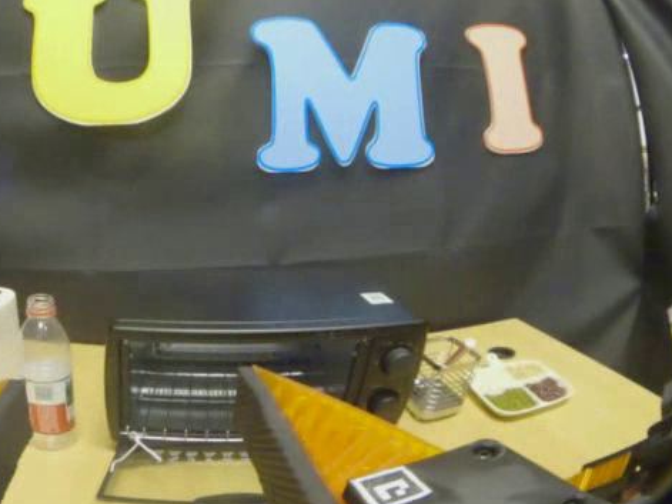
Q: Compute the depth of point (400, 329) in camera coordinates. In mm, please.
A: 514 mm
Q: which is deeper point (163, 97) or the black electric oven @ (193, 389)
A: point (163, 97)
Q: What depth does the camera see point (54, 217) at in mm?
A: 688 mm
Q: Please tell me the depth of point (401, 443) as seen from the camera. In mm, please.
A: 113 mm
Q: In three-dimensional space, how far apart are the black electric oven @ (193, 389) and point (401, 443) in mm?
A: 544 mm
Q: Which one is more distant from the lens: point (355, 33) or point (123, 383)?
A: point (355, 33)
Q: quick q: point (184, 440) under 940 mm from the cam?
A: yes
